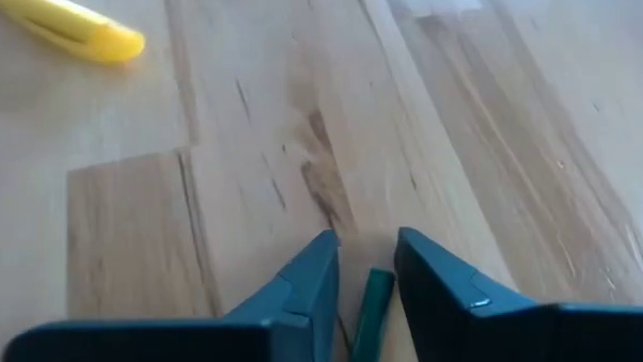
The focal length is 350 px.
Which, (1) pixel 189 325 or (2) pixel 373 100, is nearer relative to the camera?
(1) pixel 189 325

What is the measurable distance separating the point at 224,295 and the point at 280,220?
0.022 metres

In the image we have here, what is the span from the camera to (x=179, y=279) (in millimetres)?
81

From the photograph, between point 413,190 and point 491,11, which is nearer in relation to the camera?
point 413,190

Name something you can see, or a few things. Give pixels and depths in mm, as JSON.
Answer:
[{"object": "green pencil", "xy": [371, 304], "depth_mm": 83}]

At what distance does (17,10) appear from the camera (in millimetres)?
94

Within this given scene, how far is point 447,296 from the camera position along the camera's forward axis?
6.5 cm

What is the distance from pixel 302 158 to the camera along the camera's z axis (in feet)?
0.301

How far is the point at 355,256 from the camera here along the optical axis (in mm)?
87

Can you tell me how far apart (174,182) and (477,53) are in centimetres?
10.2

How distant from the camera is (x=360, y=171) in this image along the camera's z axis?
0.302 feet

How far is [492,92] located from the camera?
4.34 inches

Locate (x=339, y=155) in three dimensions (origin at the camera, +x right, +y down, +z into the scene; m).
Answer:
(0.005, -0.007, 0.093)

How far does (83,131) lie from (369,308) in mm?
84

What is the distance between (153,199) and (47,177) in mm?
26

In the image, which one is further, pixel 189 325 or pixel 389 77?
pixel 389 77

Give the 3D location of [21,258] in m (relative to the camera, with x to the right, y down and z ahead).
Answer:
(-0.068, 0.018, 0.079)

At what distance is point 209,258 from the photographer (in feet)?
0.269
